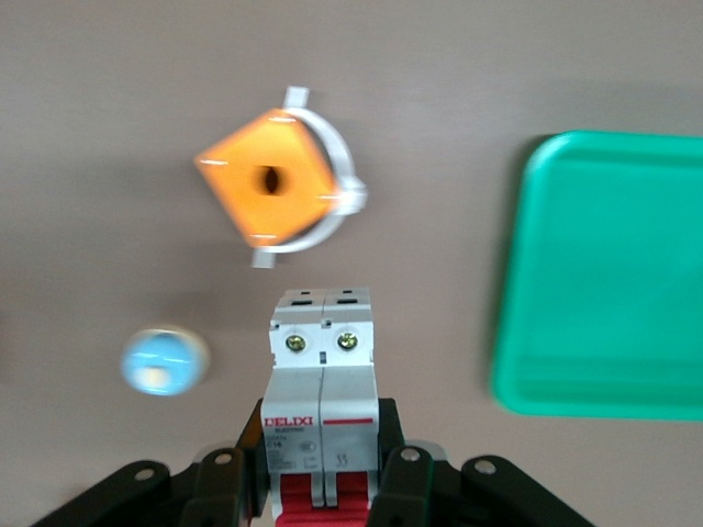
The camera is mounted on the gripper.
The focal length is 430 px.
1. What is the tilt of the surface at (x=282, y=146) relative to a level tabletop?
1°
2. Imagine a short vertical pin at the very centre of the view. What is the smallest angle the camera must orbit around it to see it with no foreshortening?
75°
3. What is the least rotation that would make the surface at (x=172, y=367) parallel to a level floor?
29°
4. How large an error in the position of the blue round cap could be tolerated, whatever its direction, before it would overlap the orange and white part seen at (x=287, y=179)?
0.087 metres
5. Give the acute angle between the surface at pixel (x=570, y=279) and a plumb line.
90°
